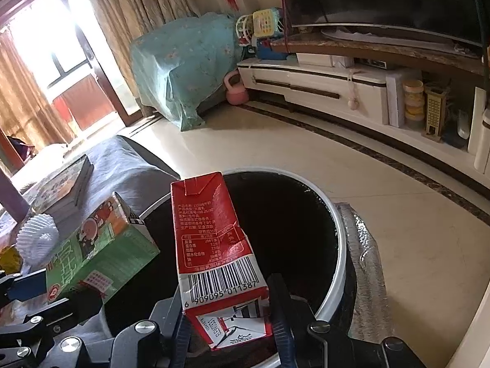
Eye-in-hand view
Estimate the width of the carton @ (223, 286): is it below 5 centimetres?
Yep.
Looking at the frame, which way is the carton @ (223, 286) from the round bin @ (291, 225), up or down?
Down.
Compared with the round bin @ (291, 225), is the carton @ (223, 286) closer to the camera or farther from it?
Closer.
